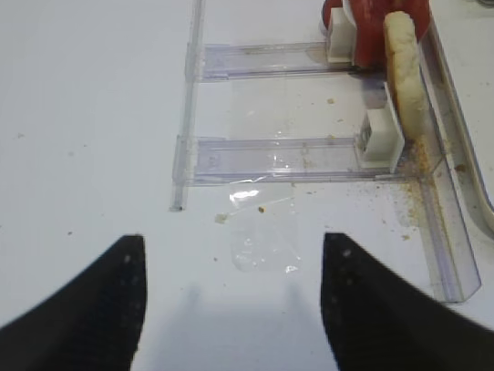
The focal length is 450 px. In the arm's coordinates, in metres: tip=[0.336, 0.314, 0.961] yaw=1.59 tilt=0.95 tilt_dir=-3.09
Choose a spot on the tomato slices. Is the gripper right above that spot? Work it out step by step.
Tomato slices: at (375, 0)
Spot straight below the gripper: (246, 362)
Error right in the picture ≈ 0.105 m
Error up in the picture ≈ 0.238 m
Picture right, in the arm's axes = (cos(yaw), sin(yaw)) = (cos(1.59), sin(1.59)) = (-0.019, 1.000)
Picture up, in the arm's axes = (-sin(yaw), cos(yaw)) = (-1.000, -0.019)
Move = error right × picture right + error up × picture up = 0.105 × (-0.019, 1.000) + 0.238 × (-1.000, -0.019) = (-0.240, 0.100) m
New position = tip + move = (0.336, 0.314) + (-0.240, 0.100) = (0.096, 0.414) m
Distance to move = √((-0.240)² + 0.100²) = 0.260 m
Lined up (within 0.02 m)? 0.260 ≥ 0.02, so no
